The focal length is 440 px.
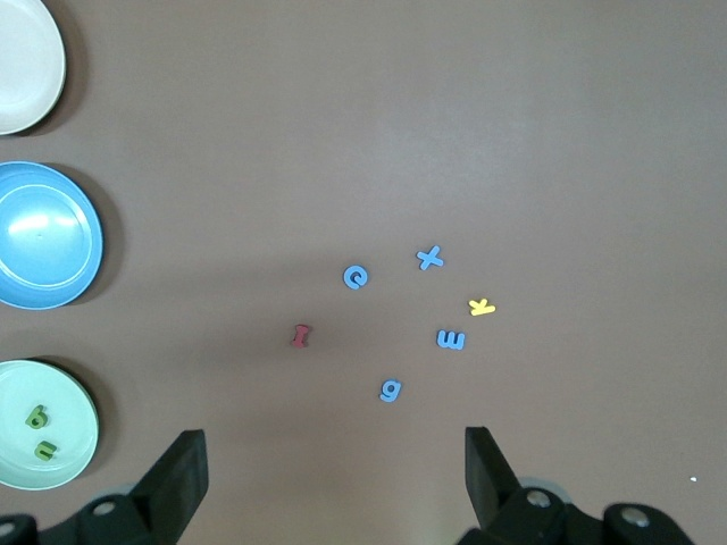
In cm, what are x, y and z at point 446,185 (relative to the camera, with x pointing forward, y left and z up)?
(58.9, -10.9, 11.9)

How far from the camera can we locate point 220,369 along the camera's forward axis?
633 mm

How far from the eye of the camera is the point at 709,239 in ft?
1.959

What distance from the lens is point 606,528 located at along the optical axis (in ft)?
0.320

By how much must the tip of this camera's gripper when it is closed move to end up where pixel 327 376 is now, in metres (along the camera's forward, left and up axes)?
(0.470, 0.044, -0.087)

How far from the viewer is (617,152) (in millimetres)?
580

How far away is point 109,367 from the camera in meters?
0.634

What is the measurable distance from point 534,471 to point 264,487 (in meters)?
0.410

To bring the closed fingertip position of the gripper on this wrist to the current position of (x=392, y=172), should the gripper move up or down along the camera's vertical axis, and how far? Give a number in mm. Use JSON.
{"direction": "up", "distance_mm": 196}

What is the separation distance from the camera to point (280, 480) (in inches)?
26.06

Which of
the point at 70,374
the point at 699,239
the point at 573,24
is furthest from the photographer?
the point at 70,374

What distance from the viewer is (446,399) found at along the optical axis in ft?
2.094

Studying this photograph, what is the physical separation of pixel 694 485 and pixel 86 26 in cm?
107.2

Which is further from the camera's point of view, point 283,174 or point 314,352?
point 314,352

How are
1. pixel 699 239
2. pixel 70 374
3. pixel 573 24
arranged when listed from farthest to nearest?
pixel 70 374 → pixel 699 239 → pixel 573 24

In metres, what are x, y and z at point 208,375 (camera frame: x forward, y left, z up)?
(0.635, 0.228, -0.146)

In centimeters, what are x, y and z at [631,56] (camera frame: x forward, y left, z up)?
(56.0, -34.1, 28.1)

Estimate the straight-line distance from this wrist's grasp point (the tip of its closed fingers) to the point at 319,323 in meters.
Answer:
0.460

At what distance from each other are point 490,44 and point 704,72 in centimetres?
28.0

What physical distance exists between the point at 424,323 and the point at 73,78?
569 mm

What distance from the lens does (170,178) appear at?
1.935 ft

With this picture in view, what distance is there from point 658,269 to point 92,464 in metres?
0.874

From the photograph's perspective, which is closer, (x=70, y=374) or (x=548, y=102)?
(x=548, y=102)

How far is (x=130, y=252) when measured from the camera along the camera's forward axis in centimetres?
60.7

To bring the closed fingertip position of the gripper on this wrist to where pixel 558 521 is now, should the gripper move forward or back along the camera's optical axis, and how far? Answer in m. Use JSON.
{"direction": "back", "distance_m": 0.067}

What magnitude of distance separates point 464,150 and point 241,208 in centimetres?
30.8

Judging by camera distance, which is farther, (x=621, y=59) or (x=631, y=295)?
(x=631, y=295)
